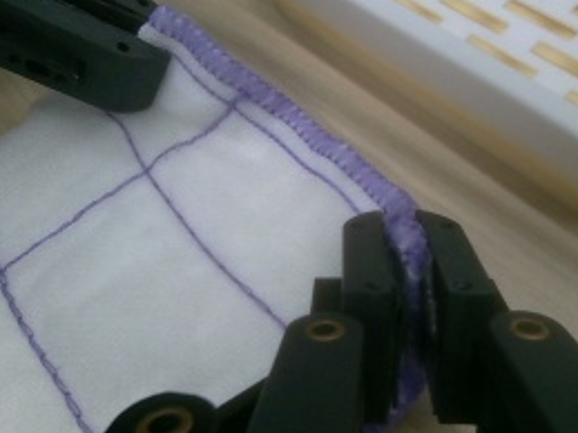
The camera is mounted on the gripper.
how much behind point (83,184) is point (16,119)
Reply in plain English.
=> That's about 36 mm.
Camera distance of point (456,161)? Reply in plain English.
=> Close to 126 mm.
I'd like the distance from the camera to point (5,226). Reply in plain English.
=> 136 mm from the camera.
I want to know how far point (413,155) is from the camera. Reply in plain English.
=> I'd say 130 mm.
Quick one: depth of point (541,36)? Reply in plain English.
=> It's 123 mm away.
